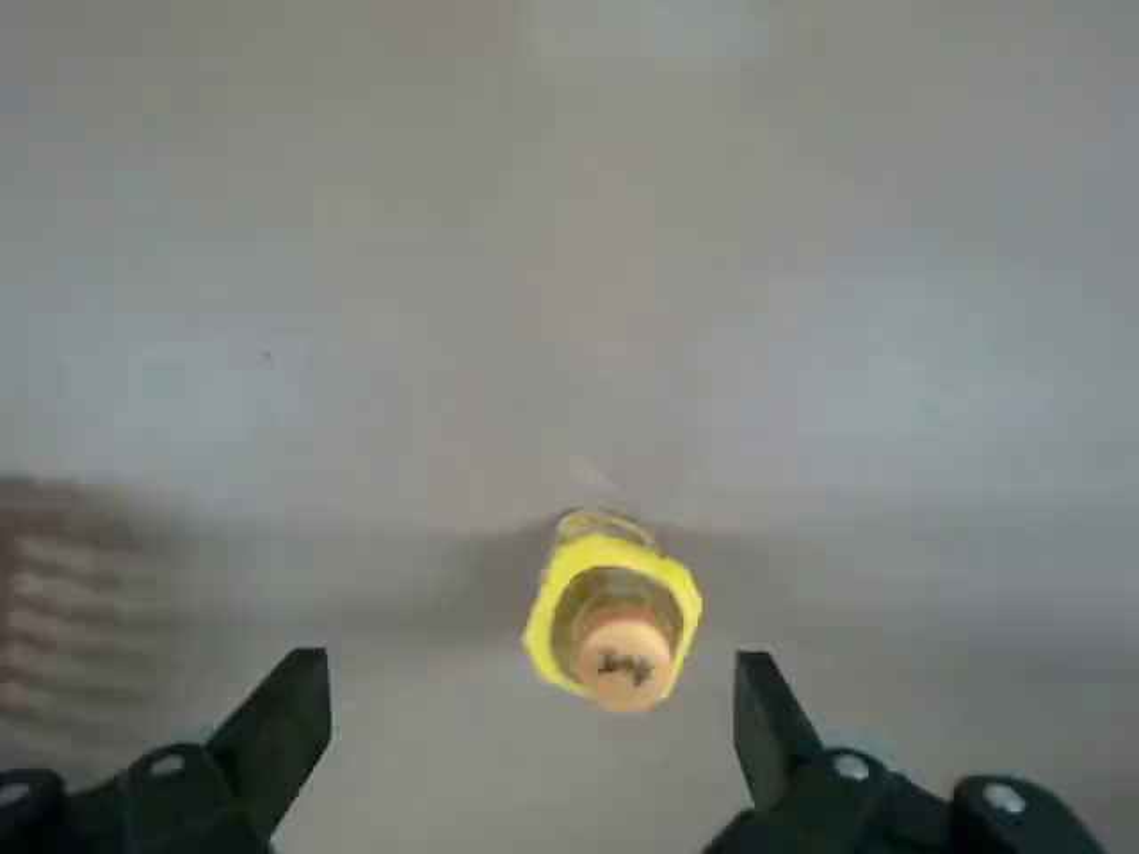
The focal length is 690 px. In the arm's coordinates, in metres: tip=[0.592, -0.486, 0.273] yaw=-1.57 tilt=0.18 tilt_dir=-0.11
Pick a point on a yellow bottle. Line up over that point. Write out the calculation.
Yellow bottle: at (582, 653)
Where the gripper would land: (554, 562)
Offset right in the image ≈ 0.012 m
Offset up in the image ≈ -0.028 m
Image right, in the arm's axes = (cos(yaw), sin(yaw)) = (cos(-1.57), sin(-1.57)) = (0.001, -1.000)
Image up, in the arm's axes = (-sin(yaw), cos(yaw)) = (1.000, 0.001)
Move = offset right * image right + offset up * image up = 0.012 * (0.001, -1.000) + (-0.028) * (1.000, 0.001) = (-0.028, -0.012) m
Goal = tip + move = (0.592, -0.486) + (-0.028, -0.012) = (0.564, -0.498) m
Length of the move = sqrt((-0.028)^2 + (-0.012)^2) = 0.030 m
Lined up before the move (within 0.02 m)? 0.030 >= 0.02, so no
